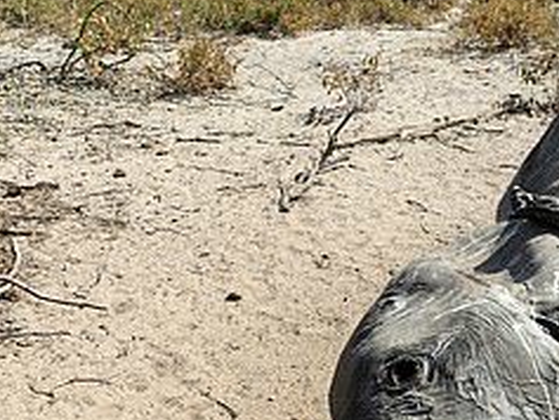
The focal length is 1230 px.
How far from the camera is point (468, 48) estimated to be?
10.3 m

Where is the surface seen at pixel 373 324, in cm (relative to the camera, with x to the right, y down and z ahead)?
(25, 31, 329)

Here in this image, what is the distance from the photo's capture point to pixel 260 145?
7358 millimetres

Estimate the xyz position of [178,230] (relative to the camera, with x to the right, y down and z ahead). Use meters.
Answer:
(-0.48, 0.10, 5.87)

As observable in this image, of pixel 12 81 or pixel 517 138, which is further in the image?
pixel 12 81

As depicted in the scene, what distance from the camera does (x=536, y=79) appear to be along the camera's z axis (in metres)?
8.84

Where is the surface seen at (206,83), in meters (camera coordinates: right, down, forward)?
(-0.52, -0.90, 8.89)

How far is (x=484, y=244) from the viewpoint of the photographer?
372cm

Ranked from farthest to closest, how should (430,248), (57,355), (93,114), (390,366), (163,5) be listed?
1. (163,5)
2. (93,114)
3. (430,248)
4. (57,355)
5. (390,366)

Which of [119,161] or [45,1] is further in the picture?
[45,1]

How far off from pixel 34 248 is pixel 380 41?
5.75 metres

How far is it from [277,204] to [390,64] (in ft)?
12.7

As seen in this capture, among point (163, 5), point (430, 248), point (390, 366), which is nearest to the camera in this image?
point (390, 366)

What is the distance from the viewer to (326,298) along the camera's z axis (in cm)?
504

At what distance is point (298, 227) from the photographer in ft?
19.1

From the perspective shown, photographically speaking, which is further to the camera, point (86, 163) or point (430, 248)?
point (86, 163)

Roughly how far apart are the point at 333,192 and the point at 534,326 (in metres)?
3.23

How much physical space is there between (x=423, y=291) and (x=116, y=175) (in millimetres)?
3701

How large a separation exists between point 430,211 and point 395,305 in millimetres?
2744

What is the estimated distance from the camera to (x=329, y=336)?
4.70 meters

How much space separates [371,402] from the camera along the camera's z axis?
2.95m

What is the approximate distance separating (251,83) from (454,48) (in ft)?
6.67

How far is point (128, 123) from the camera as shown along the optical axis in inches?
314
